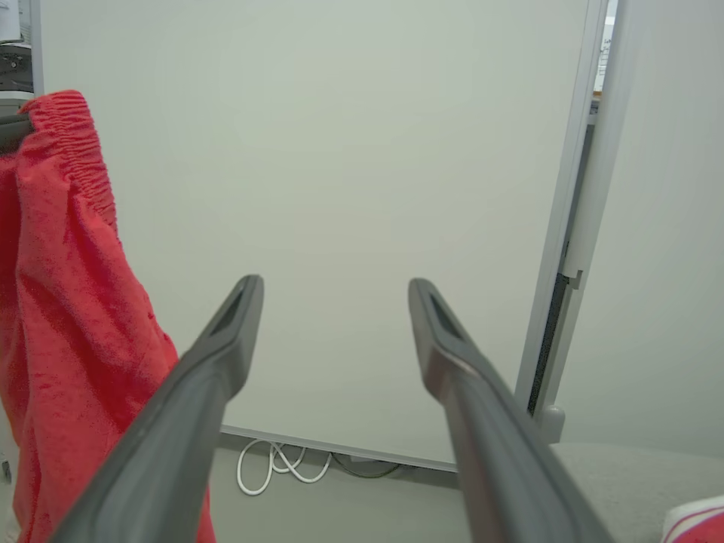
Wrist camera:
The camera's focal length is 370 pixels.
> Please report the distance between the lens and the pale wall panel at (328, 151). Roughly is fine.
It's about 0.63 metres away.
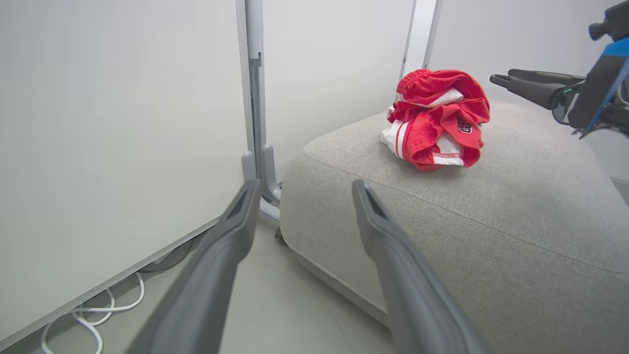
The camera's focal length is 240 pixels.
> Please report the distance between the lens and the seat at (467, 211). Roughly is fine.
It's about 0.31 metres away.
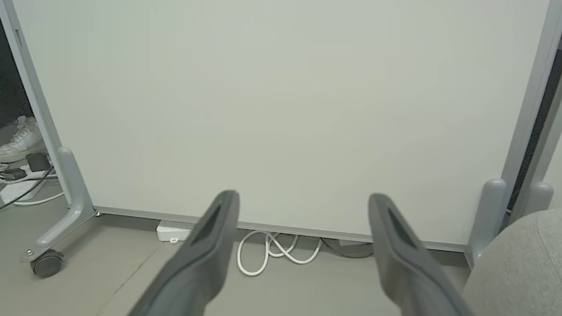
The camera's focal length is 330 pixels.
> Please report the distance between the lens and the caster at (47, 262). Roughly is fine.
It's about 0.75 metres away.
